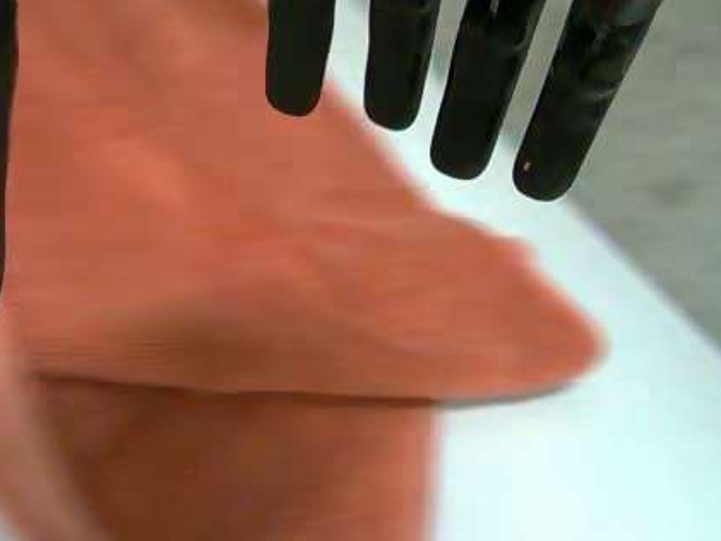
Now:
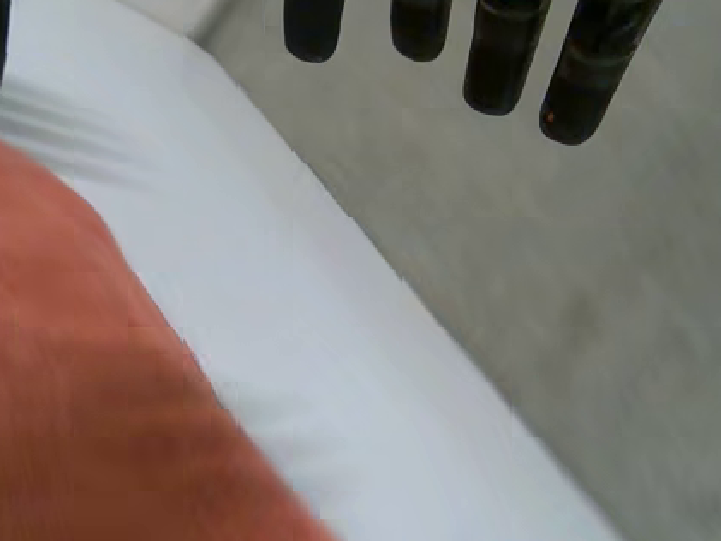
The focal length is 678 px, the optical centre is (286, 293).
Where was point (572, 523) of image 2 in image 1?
[549, 216]
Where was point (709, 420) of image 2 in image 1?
[673, 106]
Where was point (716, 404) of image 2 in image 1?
[678, 90]
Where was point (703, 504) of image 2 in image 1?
[668, 183]
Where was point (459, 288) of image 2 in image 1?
[441, 26]
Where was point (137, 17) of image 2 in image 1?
out of view
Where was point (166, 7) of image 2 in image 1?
out of view
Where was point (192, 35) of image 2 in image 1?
out of view
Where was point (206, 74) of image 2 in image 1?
out of view
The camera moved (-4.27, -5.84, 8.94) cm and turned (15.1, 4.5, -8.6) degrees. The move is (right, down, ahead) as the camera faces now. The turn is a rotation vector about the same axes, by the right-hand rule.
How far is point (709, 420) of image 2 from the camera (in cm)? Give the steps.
Same point in image 1: (673, 106)
Lens distortion: small
Corrected for the turn = (673, 106) rotated by (-15.1, -4.5, 8.6) degrees = (606, 344)
Parallax in x = 606 − 709 = -103 px
Pixels from centre = 606 − 286 = 320 px
Depth = (focal length × move right − pixels from centre × move ahead) ÷ parallax = (678 × (-4.27) − 320 × 8.94) ÷ (-103) = (-2895.06 − 2860.8) ÷ (-103) = -5755.86 ÷ (-103) = 55.9 cm
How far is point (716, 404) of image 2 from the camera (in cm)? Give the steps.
Same point in image 1: (678, 90)
Lens distortion: small
Corrected for the turn = (678, 90) rotated by (-15.1, -4.5, 8.6) degrees = (610, 330)
Parallax in x = 610 − 716 = -106 px
Pixels from centre = 610 − 286 = 324 px
Depth = (focal length × move right − pixels from centre × move ahead) ÷ parallax = (678 × (-4.27) − 324 × 8.94) ÷ (-106) = (-2895.06 − 2896.56) ÷ (-106) = -5791.62 ÷ (-106) = 54.6 cm
